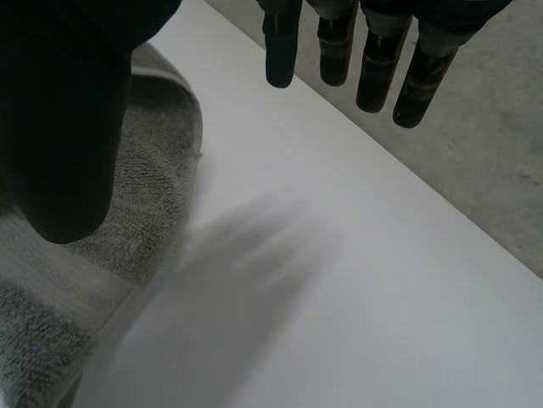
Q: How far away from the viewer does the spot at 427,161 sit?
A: 0.610 meters
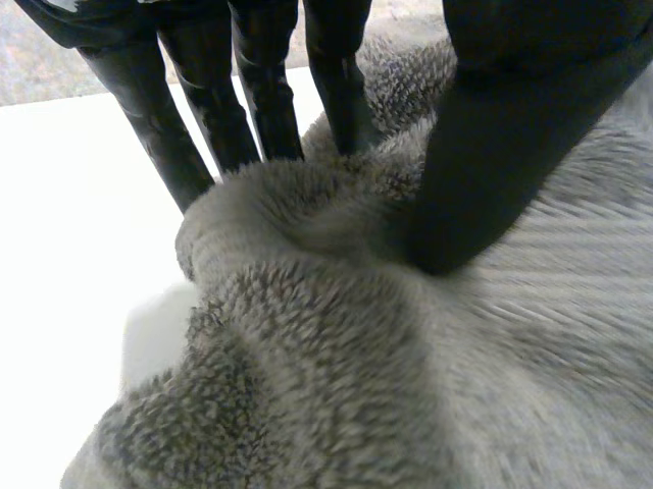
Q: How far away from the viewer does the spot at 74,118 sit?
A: 0.510 meters
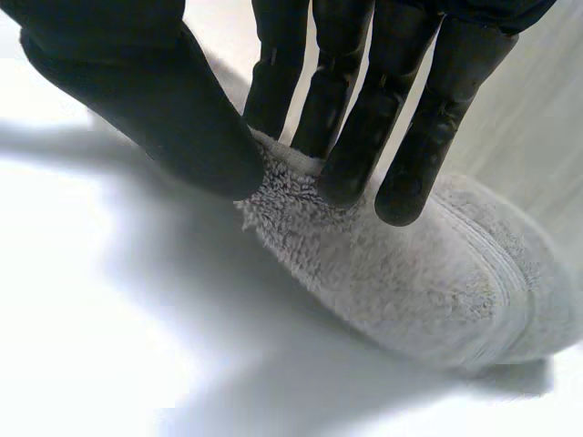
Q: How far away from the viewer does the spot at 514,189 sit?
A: 0.552 meters
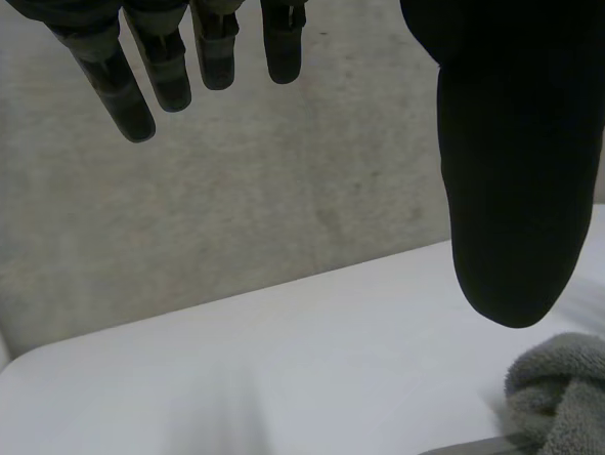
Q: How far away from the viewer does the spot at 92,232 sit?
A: 0.678 meters
